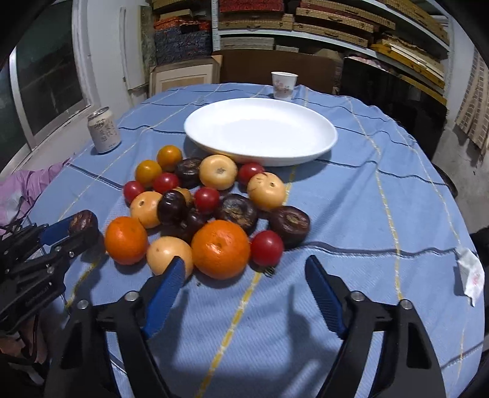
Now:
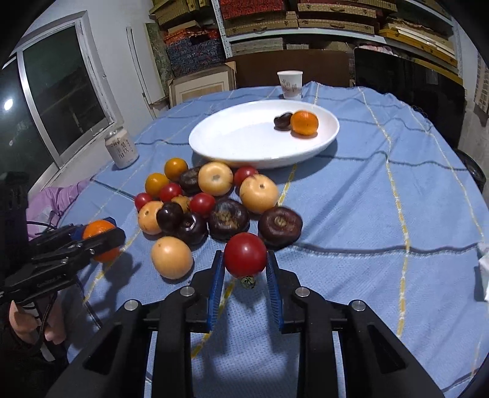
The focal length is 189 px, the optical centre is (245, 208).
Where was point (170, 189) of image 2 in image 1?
[166, 179]
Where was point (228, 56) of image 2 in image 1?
[215, 49]
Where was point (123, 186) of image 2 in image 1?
[104, 172]
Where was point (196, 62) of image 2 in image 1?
[182, 52]
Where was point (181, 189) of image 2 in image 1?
[179, 180]
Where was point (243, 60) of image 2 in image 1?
[229, 55]
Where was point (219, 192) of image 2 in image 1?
[223, 187]
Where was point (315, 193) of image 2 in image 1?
[316, 195]
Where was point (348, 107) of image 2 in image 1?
[337, 114]
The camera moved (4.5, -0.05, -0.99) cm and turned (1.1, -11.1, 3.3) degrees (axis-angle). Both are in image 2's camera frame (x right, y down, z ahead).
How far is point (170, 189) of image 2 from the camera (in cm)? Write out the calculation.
In image 1: (166, 179)
Lens distortion: too large to triangulate
Depth by eye ≈ 23.0 cm
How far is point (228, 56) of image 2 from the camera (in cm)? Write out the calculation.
In image 1: (215, 49)
Lens distortion: too large to triangulate
Depth by eye ≈ 109.5 cm
